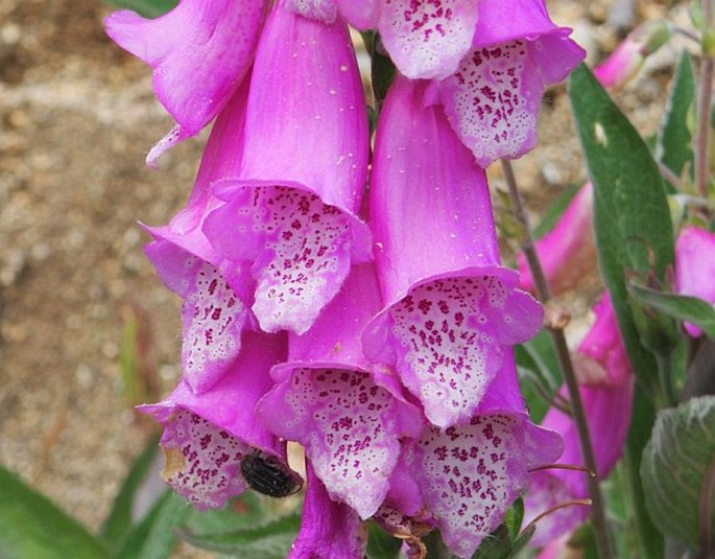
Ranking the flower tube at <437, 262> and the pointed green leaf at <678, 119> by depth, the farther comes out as the pointed green leaf.
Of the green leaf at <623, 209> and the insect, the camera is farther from the green leaf.
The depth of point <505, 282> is 10.4 in.
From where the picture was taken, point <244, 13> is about 10.9 in away.
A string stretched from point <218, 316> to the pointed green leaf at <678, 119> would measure 6.3 in.
